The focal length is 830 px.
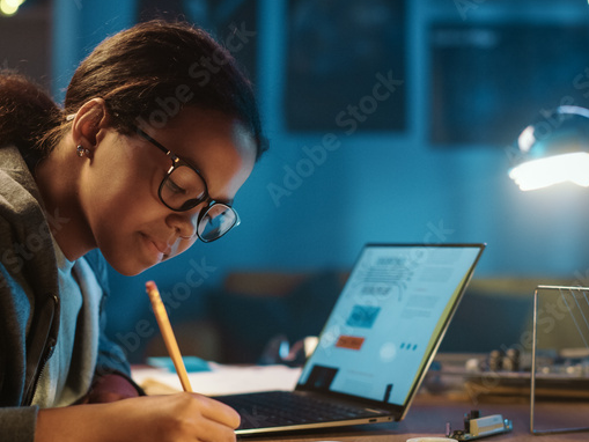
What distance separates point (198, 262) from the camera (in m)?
3.57

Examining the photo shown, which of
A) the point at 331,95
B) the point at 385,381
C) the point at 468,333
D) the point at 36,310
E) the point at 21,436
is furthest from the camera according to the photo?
the point at 331,95

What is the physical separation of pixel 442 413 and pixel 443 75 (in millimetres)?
2544

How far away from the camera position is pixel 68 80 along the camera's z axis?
127 centimetres

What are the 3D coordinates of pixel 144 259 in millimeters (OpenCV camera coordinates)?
(-207, 53, 1135)

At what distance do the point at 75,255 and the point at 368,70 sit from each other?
2.54m

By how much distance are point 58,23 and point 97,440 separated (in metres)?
2.56

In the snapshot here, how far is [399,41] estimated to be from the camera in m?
3.61

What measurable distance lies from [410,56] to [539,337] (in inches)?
61.0

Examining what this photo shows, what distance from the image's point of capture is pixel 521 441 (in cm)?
106

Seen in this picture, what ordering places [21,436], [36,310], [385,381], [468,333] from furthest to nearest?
[468,333] → [385,381] → [36,310] → [21,436]

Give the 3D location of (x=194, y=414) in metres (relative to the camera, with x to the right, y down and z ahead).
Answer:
(-0.10, 0.20, 0.83)

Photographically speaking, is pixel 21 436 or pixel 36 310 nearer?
pixel 21 436

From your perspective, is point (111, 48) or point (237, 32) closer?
point (111, 48)

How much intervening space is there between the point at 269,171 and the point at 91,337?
234 cm

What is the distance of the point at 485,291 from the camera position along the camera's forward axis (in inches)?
123

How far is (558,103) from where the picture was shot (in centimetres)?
359

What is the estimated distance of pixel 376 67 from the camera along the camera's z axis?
11.8 feet

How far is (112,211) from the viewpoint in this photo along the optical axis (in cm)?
110

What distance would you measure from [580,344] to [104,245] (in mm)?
1676

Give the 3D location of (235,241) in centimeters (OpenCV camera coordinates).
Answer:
(-26, 9, 362)

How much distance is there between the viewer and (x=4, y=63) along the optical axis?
10.3ft

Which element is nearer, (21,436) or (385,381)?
(21,436)
